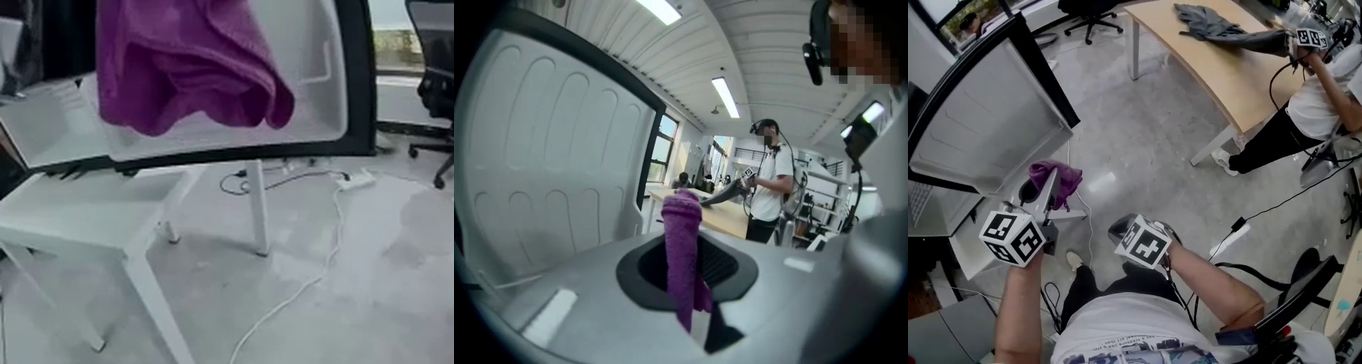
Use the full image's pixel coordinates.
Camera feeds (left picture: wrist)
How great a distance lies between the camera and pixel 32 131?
55.8cm

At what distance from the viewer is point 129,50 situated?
136 mm

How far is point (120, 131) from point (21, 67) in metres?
0.218

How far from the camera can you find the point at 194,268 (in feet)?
3.494

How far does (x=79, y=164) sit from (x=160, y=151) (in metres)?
0.292

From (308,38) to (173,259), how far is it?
40.99 inches

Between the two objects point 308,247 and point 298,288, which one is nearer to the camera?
point 298,288

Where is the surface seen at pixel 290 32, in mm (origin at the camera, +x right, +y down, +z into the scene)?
(61, -129, 238)

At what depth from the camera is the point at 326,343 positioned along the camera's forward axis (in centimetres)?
75.1

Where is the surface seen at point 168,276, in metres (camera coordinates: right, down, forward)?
(-0.228, 0.388, 1.035)

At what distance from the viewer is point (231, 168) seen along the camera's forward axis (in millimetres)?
1698

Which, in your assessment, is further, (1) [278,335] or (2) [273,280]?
(2) [273,280]

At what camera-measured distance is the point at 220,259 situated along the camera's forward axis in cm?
109.3

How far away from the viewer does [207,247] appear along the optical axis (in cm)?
116.3

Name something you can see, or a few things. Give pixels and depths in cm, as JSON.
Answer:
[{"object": "cloth", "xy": [178, 21], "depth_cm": 13.5}, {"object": "small white table", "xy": [99, 213], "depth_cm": 36.7}]

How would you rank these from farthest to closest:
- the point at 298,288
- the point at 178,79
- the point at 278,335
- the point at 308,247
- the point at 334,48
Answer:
the point at 308,247 > the point at 298,288 > the point at 278,335 > the point at 334,48 > the point at 178,79

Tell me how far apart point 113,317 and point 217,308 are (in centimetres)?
41.5

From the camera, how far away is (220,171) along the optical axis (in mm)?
1684
